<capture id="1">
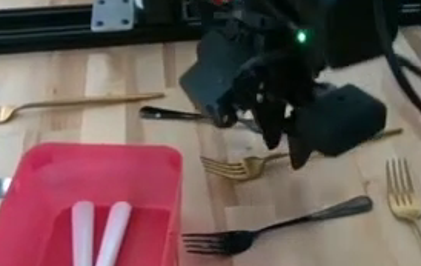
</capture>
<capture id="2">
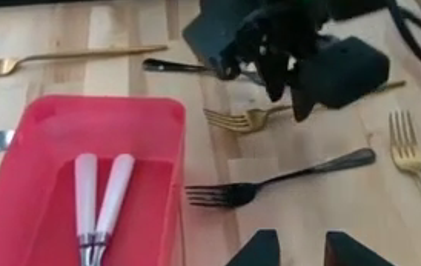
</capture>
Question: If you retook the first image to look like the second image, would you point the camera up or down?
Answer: Down

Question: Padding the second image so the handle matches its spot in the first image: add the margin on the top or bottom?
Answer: Top

